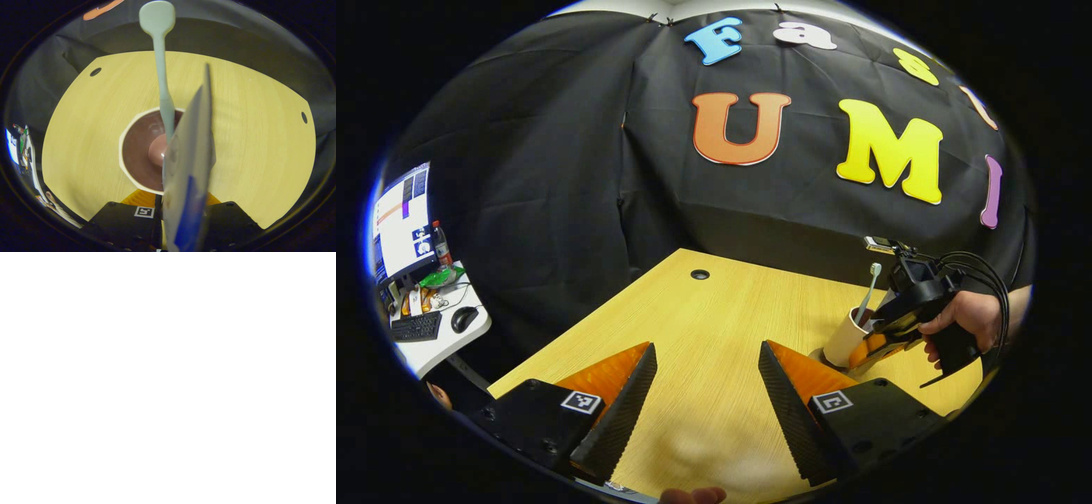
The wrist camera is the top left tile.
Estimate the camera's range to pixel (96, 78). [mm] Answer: It's about 254 mm away.
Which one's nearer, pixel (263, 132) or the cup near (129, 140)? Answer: The closer one is the cup near (129, 140).
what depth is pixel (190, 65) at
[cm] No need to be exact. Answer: I'd estimate 23 cm.
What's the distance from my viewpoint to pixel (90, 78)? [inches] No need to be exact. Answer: 10 in, roughly.
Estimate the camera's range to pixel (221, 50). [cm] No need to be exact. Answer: It's about 23 cm away.
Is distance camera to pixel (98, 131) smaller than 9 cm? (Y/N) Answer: N
